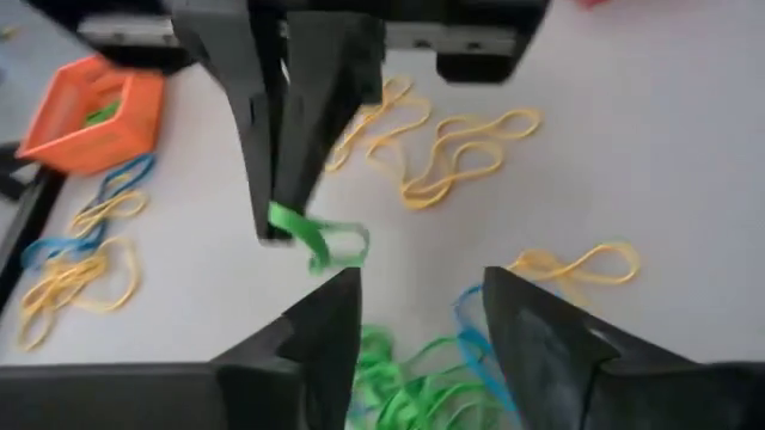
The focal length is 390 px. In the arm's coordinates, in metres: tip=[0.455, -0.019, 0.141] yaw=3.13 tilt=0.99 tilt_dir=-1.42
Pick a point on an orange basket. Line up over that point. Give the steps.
Orange basket: at (75, 148)
Where the gripper would land: (465, 388)
Offset right in the image ≈ -0.358 m
Offset up in the image ≈ 0.237 m
Image right, in the arm's axes = (cos(yaw), sin(yaw)) = (cos(3.13), sin(3.13)) = (-1.000, 0.012)
Image up, in the arm's axes = (-sin(yaw), cos(yaw)) = (-0.012, -1.000)
Move = offset right × image right + offset up × image up = -0.358 × (-1.000, 0.012) + 0.237 × (-0.012, -1.000) = (0.355, -0.241) m
Target = tip + move = (0.455, -0.019) + (0.355, -0.241) = (0.810, -0.260) m
Length of the move = √(0.355² + (-0.241)²) = 0.429 m
Already lined up (within 0.02 m)? 0.429 ≥ 0.02, so no
